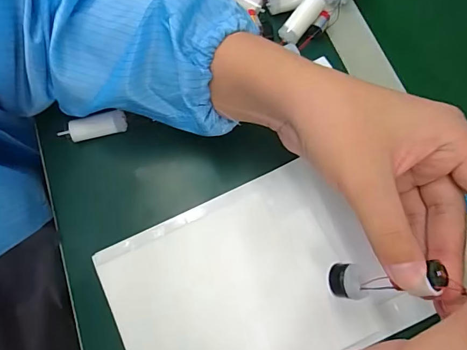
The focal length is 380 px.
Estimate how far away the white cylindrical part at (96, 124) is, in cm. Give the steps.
Opposite edges: (57, 135), (126, 119)
Physical size: about 6.4 cm
Size in pixels = sqrt((126 - 57)^2 + (135 - 119)^2) = 71 px
Depth = focal length * physical size / size in pixels = 380 * 6.4 / 71 = 34.3 cm
